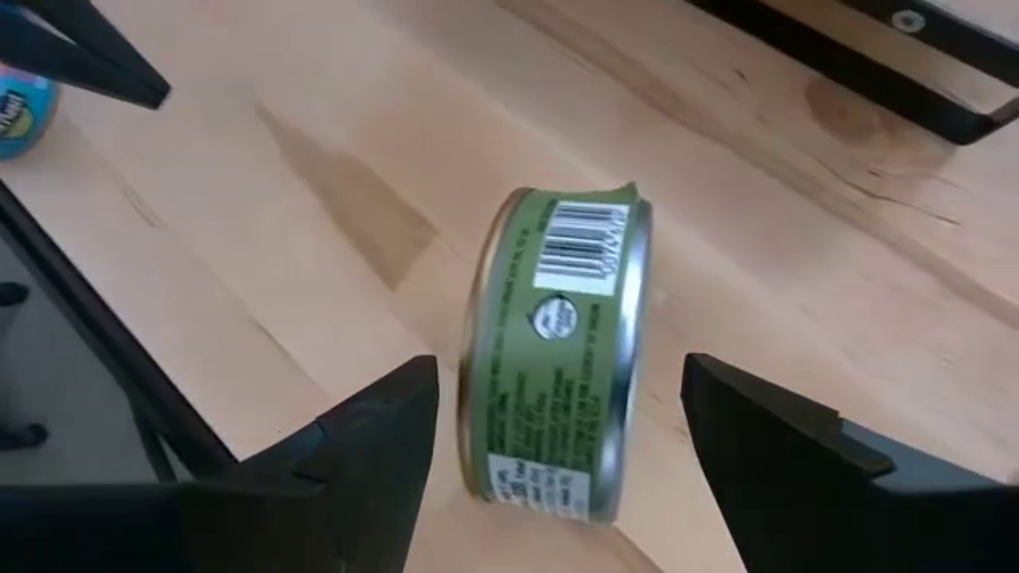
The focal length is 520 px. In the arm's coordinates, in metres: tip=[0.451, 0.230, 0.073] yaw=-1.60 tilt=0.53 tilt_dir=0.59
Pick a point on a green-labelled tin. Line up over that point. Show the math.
Green-labelled tin: at (558, 358)
Spot straight below the gripper: (567, 377)
Gap right in the image ≈ 0.000 m
Gap up in the image ≈ 0.004 m
Image right, in the arm's axes = (cos(yaw), sin(yaw)) = (cos(-1.60), sin(-1.60)) = (-0.029, -1.000)
Image up, in the arm's axes = (-sin(yaw), cos(yaw)) = (1.000, -0.029)
Move = gap right × image right + gap up × image up = 0.000 × (-0.029, -1.000) + 0.004 × (1.000, -0.029) = (0.004, 0.000) m
Target = tip + move = (0.451, 0.230) + (0.004, 0.000) = (0.455, 0.230) m
Distance to move = √(0.004² + 0.000²) = 0.004 m
Lined up before the move (within 0.02 m)? 0.004 < 0.02, so yes
